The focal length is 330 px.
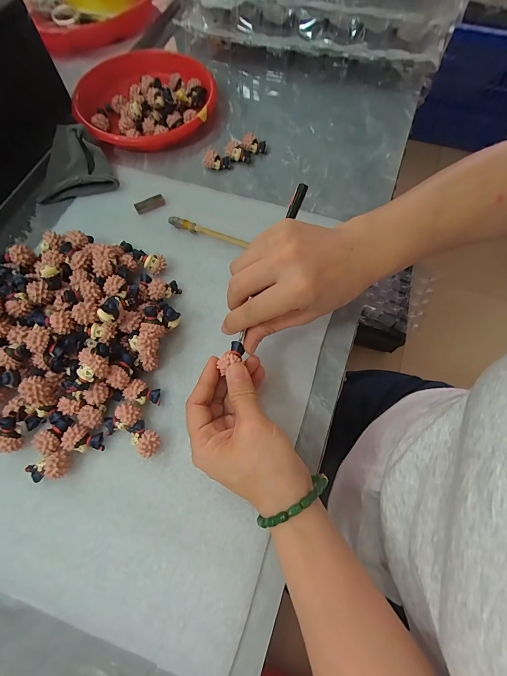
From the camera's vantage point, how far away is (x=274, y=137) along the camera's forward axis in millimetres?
433

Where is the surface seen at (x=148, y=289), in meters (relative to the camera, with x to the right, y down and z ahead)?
(-0.099, -0.045, 0.310)

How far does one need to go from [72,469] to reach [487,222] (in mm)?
383

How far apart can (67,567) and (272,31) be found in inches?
25.04

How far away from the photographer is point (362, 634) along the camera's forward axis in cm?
18.7

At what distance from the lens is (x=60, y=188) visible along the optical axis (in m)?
0.371

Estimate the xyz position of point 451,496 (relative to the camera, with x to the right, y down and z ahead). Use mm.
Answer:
(146, 117, 243)

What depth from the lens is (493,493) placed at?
7.25 inches

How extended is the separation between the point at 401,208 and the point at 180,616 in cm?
33.6

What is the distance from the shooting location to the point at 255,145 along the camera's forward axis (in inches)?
15.74

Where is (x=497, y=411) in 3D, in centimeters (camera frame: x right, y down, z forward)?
(15.2, 4.6, 20.5)

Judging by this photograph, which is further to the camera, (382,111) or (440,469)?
(382,111)

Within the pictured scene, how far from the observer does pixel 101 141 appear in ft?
1.316

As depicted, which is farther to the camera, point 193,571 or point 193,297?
point 193,297

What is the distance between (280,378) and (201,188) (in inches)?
9.64

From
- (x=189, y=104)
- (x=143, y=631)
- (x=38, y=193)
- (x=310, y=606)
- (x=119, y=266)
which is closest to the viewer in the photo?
(x=310, y=606)

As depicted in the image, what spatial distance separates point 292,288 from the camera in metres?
0.209

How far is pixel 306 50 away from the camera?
438mm

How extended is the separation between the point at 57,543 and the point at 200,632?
12.1 cm

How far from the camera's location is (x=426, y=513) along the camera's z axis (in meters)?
0.251

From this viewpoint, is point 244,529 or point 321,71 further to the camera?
point 321,71

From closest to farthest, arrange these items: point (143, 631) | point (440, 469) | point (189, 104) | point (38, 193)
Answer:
point (143, 631)
point (440, 469)
point (38, 193)
point (189, 104)

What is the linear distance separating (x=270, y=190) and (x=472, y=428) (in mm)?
313
